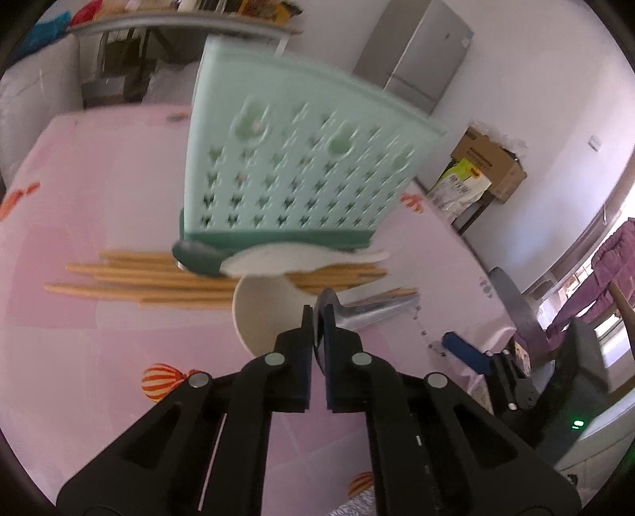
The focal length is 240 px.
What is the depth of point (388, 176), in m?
0.185
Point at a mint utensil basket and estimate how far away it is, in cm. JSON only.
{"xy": [298, 151], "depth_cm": 13.8}
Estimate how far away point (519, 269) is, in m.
1.284
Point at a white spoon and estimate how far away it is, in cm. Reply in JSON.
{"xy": [287, 257], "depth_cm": 17.5}
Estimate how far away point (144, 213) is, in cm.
16.3
